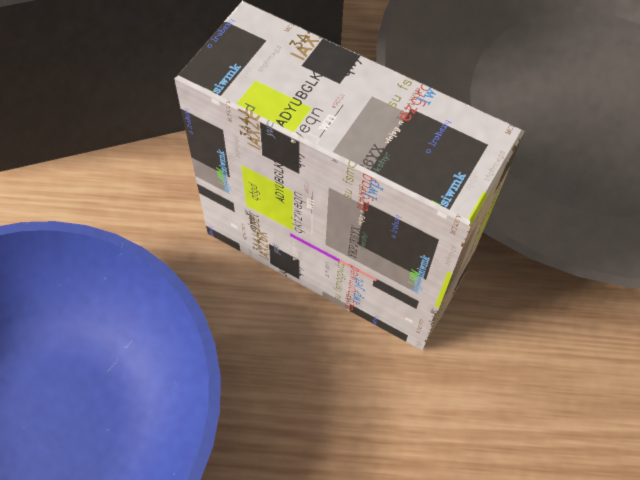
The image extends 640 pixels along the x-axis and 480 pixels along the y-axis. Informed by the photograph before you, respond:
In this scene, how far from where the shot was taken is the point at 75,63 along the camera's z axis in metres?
0.233

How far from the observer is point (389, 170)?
0.175m

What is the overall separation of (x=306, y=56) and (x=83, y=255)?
0.089 m

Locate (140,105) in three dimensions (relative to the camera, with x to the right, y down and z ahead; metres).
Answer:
(-0.059, -0.044, 0.257)

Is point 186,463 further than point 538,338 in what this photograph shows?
No

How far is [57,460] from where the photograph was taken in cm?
21.6

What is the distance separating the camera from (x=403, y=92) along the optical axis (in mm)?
186

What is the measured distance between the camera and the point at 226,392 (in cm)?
23.0

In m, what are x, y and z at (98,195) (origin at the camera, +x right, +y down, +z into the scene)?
(-0.073, -0.015, 0.261)

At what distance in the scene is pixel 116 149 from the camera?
0.270m

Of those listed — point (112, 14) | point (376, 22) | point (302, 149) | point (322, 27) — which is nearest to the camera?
point (302, 149)

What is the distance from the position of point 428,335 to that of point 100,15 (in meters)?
0.129

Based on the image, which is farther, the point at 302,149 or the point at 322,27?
the point at 322,27

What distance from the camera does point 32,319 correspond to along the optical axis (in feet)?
0.764

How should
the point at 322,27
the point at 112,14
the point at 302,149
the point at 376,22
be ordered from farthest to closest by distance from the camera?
1. the point at 376,22
2. the point at 322,27
3. the point at 112,14
4. the point at 302,149

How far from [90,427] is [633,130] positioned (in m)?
0.203

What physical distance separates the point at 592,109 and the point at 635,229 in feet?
0.166

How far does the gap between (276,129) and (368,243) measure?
40 mm

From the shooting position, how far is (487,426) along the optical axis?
0.746ft

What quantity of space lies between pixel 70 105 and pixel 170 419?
104 mm

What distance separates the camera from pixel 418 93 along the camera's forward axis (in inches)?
7.31

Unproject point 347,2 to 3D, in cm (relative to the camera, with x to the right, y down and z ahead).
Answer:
(1.1, -9.2, 30.5)
